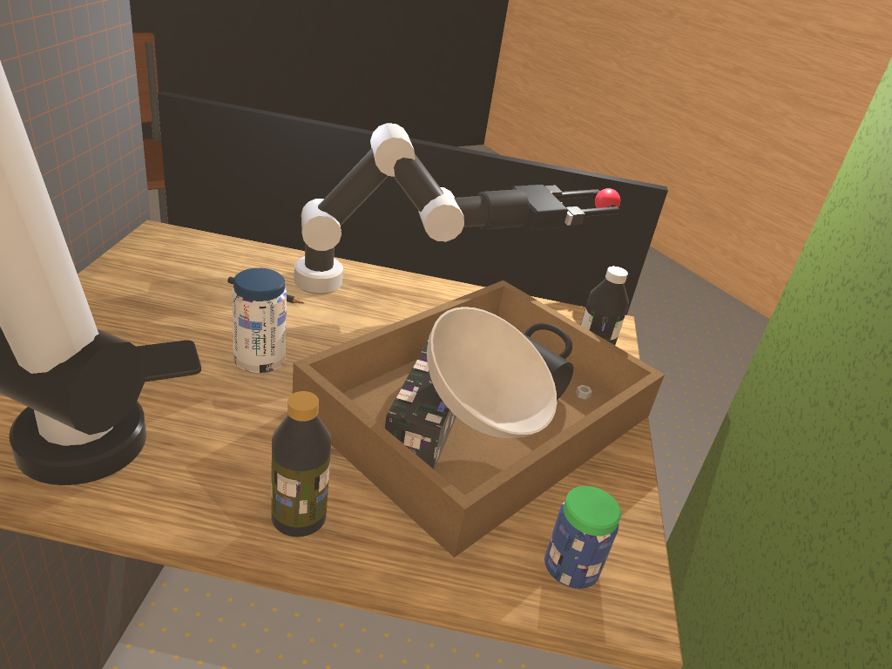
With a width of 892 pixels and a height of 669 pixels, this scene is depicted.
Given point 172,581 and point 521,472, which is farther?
point 172,581

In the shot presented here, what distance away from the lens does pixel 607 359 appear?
102.0cm

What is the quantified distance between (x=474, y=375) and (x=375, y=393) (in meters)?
0.147

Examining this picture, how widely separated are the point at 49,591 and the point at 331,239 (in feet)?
2.569

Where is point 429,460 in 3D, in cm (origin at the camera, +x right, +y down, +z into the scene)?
(-1.9, 15.0, 84.3)

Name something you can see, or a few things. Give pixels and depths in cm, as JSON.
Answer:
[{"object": "jar", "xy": [583, 537], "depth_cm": 70.3}, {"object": "bowl", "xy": [489, 374], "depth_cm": 92.6}]

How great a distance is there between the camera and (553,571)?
745mm

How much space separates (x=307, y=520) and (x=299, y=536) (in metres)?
0.024

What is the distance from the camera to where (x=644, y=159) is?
362.5 centimetres

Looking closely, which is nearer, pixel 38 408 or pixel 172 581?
pixel 38 408

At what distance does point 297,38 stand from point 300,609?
2.983 m

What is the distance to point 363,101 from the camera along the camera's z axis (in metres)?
4.060

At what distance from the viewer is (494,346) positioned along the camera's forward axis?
36.84 inches

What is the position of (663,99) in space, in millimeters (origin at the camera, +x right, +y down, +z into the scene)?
(1059, -1144, 3454)

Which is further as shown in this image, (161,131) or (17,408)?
(161,131)

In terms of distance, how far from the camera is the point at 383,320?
1128 mm

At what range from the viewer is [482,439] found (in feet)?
3.015

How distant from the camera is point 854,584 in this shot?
0.824 metres
